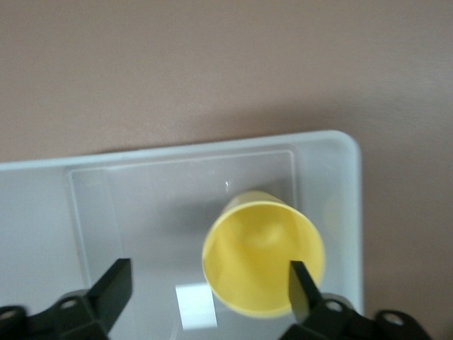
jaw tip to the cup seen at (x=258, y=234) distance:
0.100 metres.
